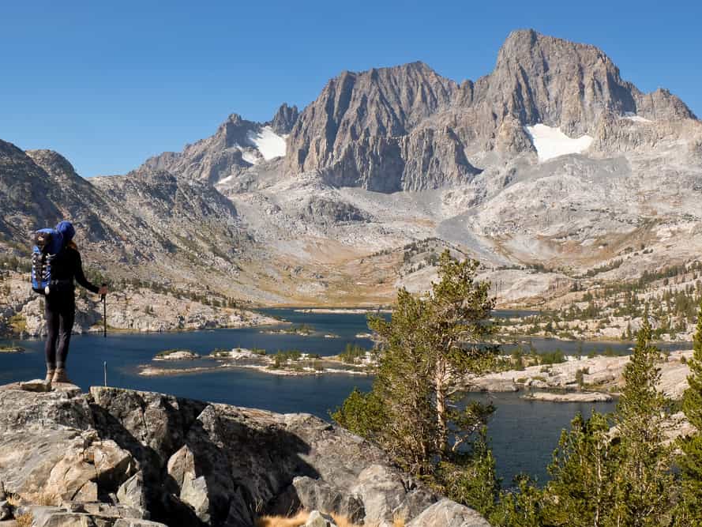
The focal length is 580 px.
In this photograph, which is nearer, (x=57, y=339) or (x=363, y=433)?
(x=57, y=339)

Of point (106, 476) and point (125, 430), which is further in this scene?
point (125, 430)

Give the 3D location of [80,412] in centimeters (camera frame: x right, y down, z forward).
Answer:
(-789, 433, 1670)

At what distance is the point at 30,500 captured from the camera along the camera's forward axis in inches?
523

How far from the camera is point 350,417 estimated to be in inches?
1927

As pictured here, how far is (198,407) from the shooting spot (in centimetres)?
2109

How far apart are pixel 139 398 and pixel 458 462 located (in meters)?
23.7

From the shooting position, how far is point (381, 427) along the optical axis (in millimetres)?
38240

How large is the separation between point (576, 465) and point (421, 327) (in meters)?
11.1

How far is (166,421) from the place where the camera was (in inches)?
744

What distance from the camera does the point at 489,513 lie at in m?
44.9

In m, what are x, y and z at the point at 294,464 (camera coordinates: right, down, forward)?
(-2.30, 8.23, 23.58)

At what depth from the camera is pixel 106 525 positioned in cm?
1249

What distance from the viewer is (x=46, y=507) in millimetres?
12717

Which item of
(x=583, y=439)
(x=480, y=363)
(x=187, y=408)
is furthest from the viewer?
(x=480, y=363)

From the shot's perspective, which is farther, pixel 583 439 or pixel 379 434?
pixel 379 434

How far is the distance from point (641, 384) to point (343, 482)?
100ft

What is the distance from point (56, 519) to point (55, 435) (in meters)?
3.66

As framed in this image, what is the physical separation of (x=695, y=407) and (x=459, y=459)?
63.0 ft

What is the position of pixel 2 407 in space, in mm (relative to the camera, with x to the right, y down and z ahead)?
(-9749, 4031, 16027)

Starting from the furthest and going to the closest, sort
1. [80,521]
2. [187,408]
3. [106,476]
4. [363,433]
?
[363,433]
[187,408]
[106,476]
[80,521]

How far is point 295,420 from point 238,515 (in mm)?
6682

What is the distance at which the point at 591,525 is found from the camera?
90.4 feet
